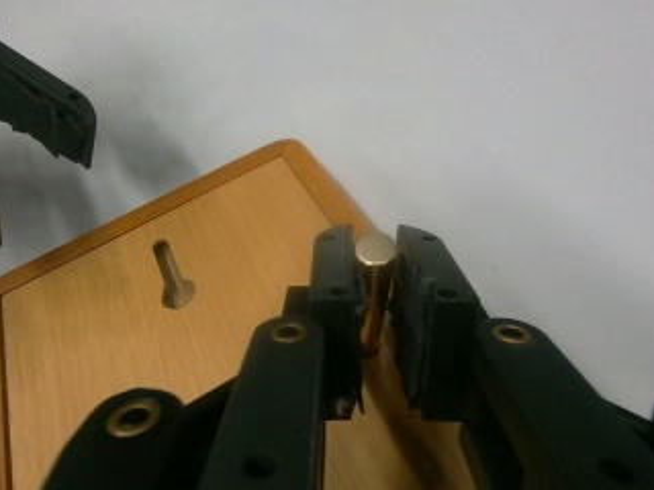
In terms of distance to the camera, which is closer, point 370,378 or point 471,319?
point 471,319

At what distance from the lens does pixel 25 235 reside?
0.589 feet

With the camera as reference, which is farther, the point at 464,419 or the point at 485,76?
the point at 485,76

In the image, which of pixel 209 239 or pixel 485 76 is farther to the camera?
pixel 485 76

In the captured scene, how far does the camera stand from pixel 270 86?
0.701 ft

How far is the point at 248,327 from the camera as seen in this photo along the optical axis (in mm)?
118

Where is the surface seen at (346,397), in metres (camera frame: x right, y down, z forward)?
(0.003, 0.026, 0.076)

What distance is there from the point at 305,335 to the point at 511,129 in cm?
14.3

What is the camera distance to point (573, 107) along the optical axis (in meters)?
0.17

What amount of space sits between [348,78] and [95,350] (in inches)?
6.14

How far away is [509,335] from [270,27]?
0.23 m

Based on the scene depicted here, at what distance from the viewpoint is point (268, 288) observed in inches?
4.87

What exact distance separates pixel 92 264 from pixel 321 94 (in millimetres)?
122

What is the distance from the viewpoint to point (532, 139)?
0.550ft

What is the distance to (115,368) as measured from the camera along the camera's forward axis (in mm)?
117

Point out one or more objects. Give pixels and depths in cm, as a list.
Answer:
- short golden peg [375, 250]: 8.6 cm
- board [131, 348]: 12.0 cm

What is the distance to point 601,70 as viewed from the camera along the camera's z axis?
184mm

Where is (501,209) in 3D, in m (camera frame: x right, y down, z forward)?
(0.060, -0.012, 0.151)
